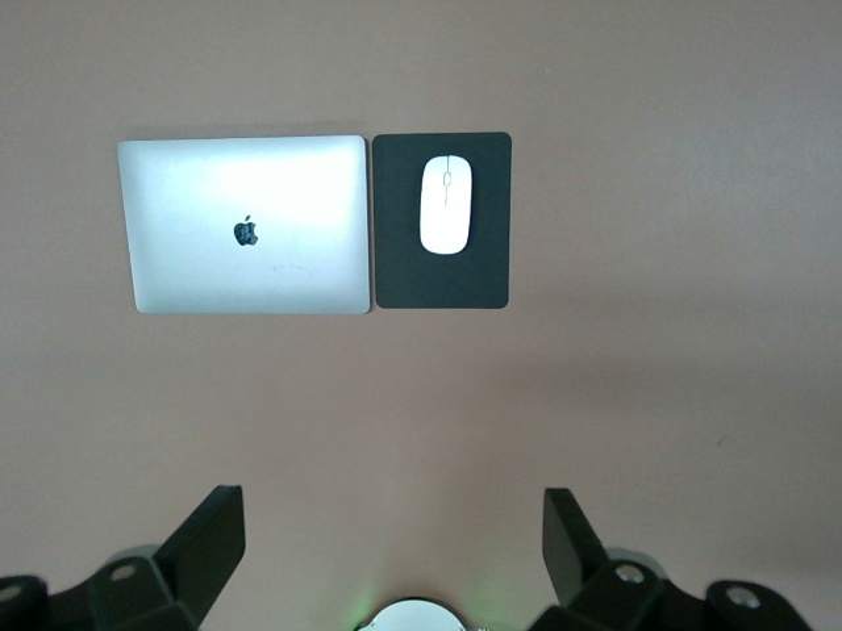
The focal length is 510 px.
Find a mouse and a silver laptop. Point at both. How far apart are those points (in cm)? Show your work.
Mouse: pixel (445, 183), depth ≈ 59.7 cm
Silver laptop: pixel (244, 224), depth ≈ 62.5 cm
Gap in the image plane ≈ 25.0 cm
Depth gap = 62.5 - 59.7 = 2.8 cm
Total distance = √(gap in the image plane² + depth gap²) = √(25.0² + 2.8²) = 25.2 cm
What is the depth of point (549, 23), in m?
0.568
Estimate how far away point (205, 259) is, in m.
0.637
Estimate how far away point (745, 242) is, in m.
0.603
